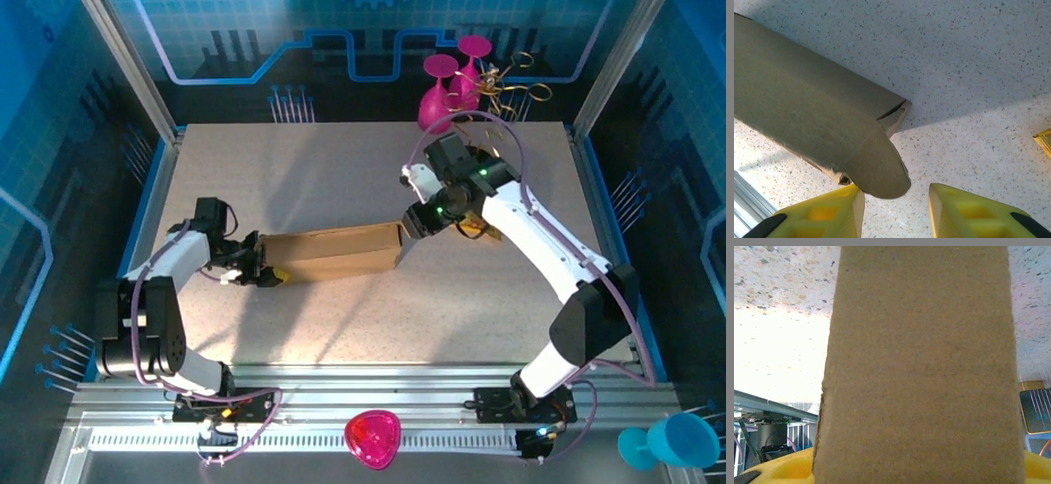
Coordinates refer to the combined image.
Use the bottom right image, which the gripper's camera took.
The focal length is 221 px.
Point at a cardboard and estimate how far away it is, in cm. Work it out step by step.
Position in the image: (920, 372)
Endpoints: (825, 366), (1016, 366)
Apparent size = 1016 - 825 = 191 px
Physical size ≈ 5.0 cm
Depth = focal length * physical size / apparent size = 221 * 5.0 / 191 = 5.8 cm
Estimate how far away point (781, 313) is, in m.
0.130
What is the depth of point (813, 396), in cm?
36.8
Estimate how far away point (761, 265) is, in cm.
9.4
